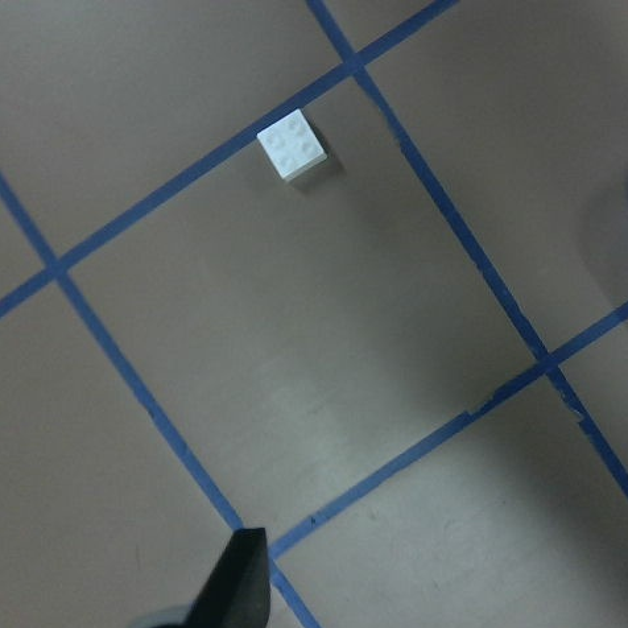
Query: Looking at the image, is the white block situated on the gripper's left or right?
Result: Left
Query: Depth to the white block, please. [cm]
Result: 38.3 cm
